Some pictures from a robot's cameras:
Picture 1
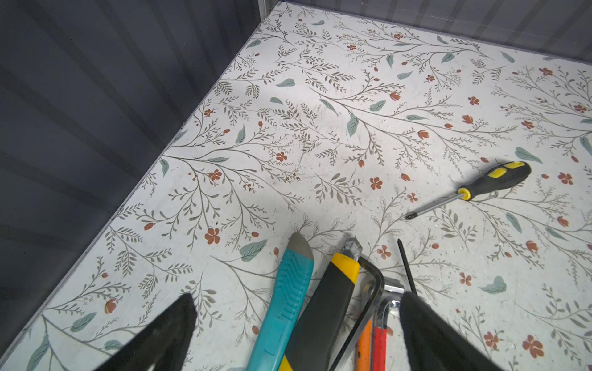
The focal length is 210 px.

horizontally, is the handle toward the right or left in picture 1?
Right
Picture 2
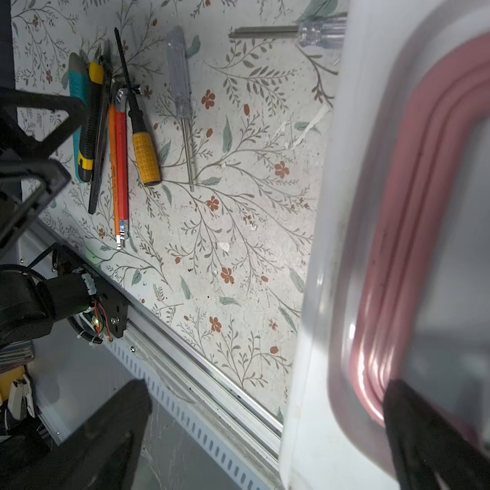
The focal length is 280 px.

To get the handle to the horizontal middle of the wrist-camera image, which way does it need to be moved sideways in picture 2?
Right
